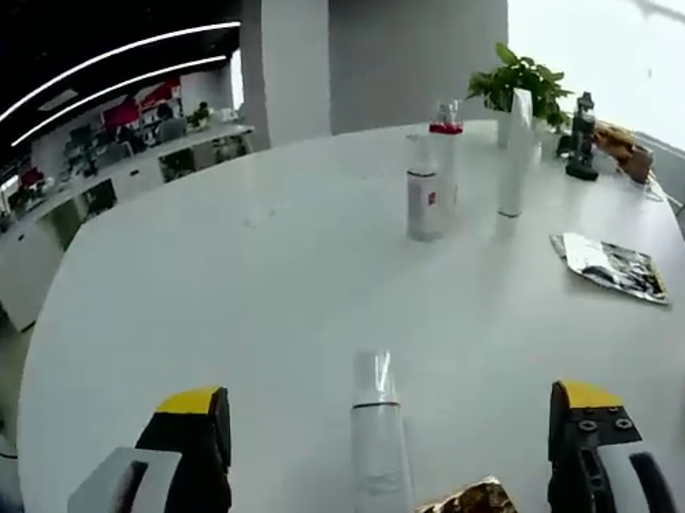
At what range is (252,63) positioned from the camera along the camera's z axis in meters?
2.267

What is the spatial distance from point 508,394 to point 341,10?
4105 millimetres

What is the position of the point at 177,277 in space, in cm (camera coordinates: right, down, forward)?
(-21.0, 2.5, 32.4)

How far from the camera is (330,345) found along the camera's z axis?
22.1 centimetres

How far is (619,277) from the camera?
8.60 inches

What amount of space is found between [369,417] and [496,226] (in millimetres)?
321

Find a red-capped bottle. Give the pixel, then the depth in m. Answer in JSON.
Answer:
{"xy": [447, 163], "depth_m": 0.352}

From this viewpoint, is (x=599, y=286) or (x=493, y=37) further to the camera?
(x=493, y=37)

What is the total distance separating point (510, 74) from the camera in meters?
0.675

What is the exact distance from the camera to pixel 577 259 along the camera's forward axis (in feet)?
0.837

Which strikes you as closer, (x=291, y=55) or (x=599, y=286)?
(x=599, y=286)

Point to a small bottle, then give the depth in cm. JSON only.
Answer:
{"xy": [422, 189], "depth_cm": 30.8}

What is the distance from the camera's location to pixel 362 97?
122.67 inches

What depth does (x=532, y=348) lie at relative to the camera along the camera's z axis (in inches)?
7.33

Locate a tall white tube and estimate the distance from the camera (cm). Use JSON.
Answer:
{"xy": [514, 155], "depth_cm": 27.0}

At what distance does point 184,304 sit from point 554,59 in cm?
254.8

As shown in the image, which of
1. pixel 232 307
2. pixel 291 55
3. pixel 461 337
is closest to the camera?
pixel 461 337

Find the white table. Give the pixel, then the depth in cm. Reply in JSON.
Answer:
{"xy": [245, 282], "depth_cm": 30.2}

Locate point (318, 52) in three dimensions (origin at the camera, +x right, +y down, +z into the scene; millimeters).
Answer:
(-308, -1992, 2339)

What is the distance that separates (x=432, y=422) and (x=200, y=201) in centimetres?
58.5

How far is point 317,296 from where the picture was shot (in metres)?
0.273
